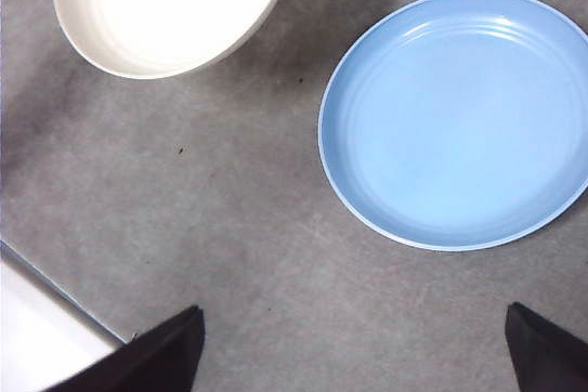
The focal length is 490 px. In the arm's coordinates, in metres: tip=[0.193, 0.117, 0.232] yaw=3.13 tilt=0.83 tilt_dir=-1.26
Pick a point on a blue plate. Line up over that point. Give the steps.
Blue plate: at (466, 128)
Where the gripper would land: (462, 376)
Offset right in the picture ≈ 0.017 m
Offset up in the picture ≈ 0.169 m
Picture right, in the arm's axes = (cos(yaw), sin(yaw)) = (cos(3.13), sin(3.13)) = (-1.000, 0.012)
Picture up, in the arm's axes = (-sin(yaw), cos(yaw)) = (-0.012, -1.000)
Move = offset right × picture right + offset up × picture up = 0.017 × (-1.000, 0.012) + 0.169 × (-0.012, -1.000) = (-0.019, -0.169) m
Target = tip + move = (0.193, 0.117) + (-0.019, -0.169) = (0.174, -0.052) m
Length of the move = √((-0.019)² + (-0.169)²) = 0.170 m
Lined up before moving (within 0.02 m)? 0.170 ≥ 0.02, so no
